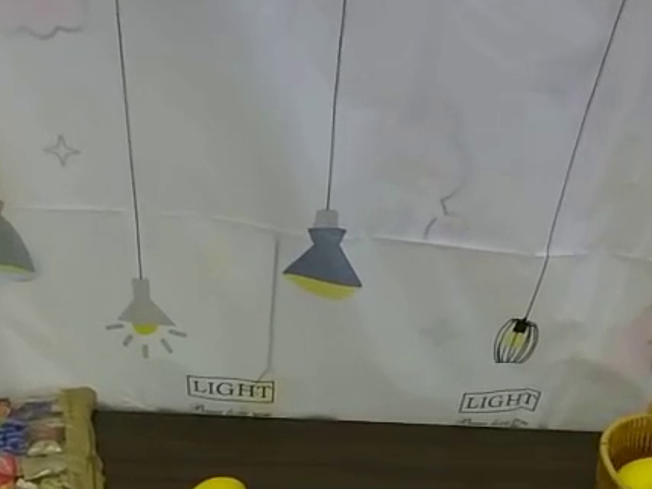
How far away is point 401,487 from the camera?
80.3 cm

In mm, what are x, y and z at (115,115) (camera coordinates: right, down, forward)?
(-171, -114, 662)

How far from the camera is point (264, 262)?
70.8cm

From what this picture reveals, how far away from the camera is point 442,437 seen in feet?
2.812

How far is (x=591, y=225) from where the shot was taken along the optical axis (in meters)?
0.671

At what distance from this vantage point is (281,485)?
0.788 meters

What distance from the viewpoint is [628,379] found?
76.5 centimetres

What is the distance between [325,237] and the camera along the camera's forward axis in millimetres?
680

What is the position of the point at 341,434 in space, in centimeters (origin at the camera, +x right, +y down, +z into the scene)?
(1.8, 25.2, 86.9)

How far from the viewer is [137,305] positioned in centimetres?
76.0

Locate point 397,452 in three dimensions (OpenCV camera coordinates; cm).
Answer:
(8.3, 26.9, 84.3)

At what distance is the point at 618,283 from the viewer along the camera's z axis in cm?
70.4
